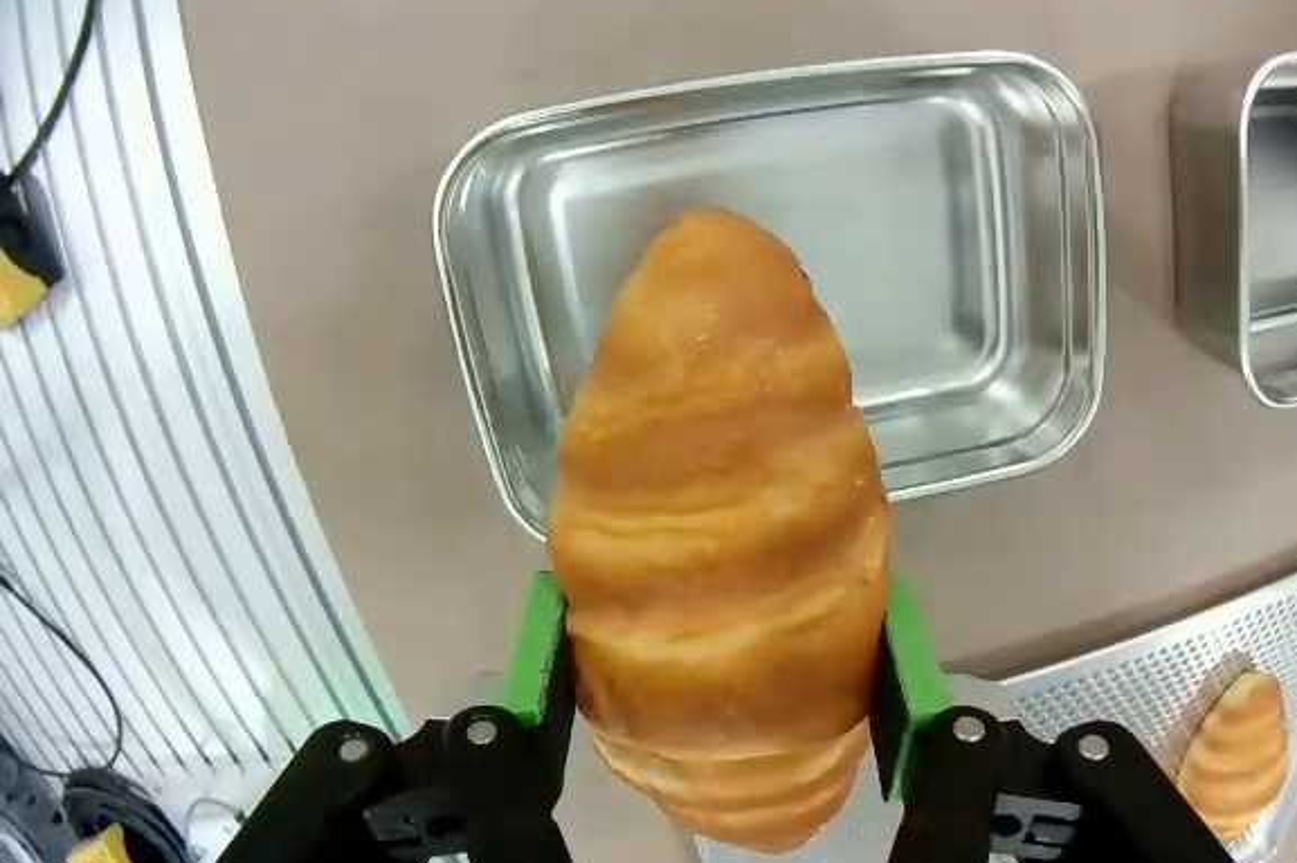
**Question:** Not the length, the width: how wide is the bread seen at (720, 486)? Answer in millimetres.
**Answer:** 52 mm

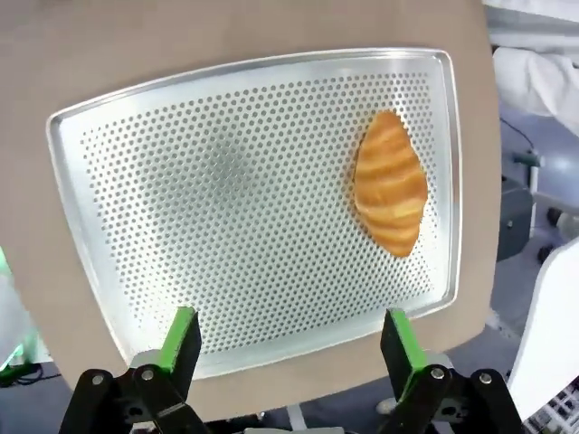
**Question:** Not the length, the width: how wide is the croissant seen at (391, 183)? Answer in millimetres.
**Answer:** 71 mm

